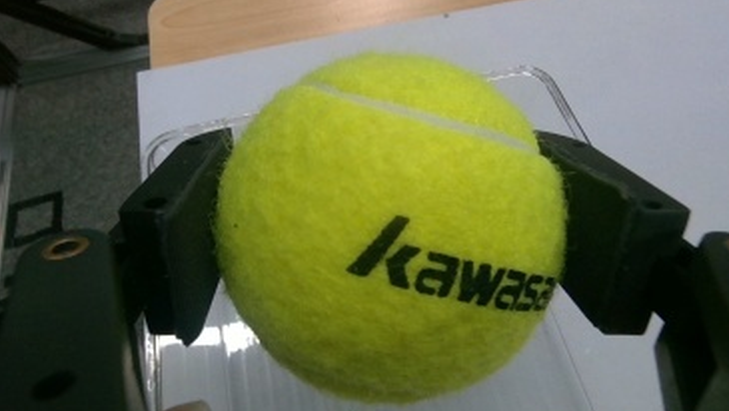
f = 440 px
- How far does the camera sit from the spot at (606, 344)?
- The camera is 19.5 centimetres from the spot at (606, 344).
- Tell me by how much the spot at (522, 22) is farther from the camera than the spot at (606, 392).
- I'd say 9.4 centimetres.
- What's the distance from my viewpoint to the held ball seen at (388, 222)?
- I'd estimate 6.8 centimetres.
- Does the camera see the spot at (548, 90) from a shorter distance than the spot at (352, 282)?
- No.
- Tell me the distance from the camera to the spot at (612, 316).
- It's about 8.3 centimetres away.
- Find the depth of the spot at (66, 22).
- Depth: 102.3 centimetres.
